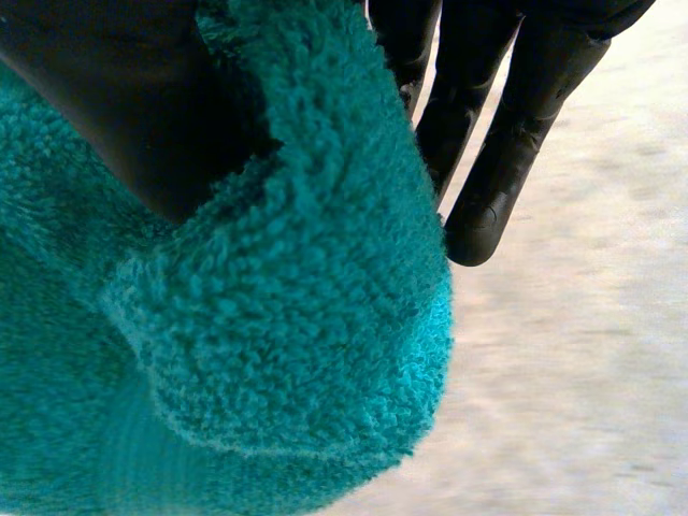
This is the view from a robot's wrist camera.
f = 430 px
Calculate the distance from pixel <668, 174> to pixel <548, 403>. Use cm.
~29.8 centimeters
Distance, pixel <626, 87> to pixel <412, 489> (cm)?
~52.7 centimeters
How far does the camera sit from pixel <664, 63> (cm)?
~51.4 centimeters
